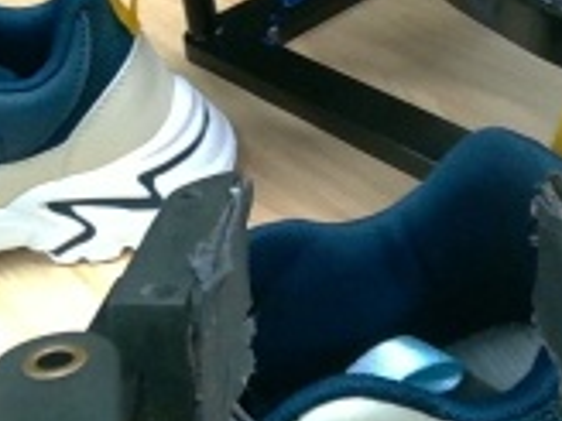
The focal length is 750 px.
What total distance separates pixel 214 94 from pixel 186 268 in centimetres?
30.6

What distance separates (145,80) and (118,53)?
0.054ft

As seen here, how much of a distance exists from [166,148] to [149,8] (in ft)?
0.648

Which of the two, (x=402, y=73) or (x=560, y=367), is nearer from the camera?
(x=560, y=367)

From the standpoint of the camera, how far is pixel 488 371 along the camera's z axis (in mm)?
177

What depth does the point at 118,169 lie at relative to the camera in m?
0.279

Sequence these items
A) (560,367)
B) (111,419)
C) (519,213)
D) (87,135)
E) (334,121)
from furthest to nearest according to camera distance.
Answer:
(334,121)
(87,135)
(519,213)
(560,367)
(111,419)

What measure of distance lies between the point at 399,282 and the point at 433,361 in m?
0.021

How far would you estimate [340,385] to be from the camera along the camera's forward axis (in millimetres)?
130

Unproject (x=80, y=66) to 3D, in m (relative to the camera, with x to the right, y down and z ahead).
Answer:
(-0.067, -0.048, 0.253)

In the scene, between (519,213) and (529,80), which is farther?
(529,80)

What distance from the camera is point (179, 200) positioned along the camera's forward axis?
3.69 inches

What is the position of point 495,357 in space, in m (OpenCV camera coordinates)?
(0.052, 0.035, 0.177)

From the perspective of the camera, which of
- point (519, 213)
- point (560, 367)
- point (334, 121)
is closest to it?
point (560, 367)

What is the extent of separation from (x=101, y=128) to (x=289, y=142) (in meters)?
0.099

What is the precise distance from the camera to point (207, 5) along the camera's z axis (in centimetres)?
38.4

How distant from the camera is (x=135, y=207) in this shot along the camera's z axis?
287mm

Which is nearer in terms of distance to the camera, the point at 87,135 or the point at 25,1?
the point at 87,135

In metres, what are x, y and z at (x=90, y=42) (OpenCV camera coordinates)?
(-0.063, -0.057, 0.253)

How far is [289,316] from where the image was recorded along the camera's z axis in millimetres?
176

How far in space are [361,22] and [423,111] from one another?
109 mm

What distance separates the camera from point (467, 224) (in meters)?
0.170

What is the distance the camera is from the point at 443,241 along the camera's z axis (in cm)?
17.6
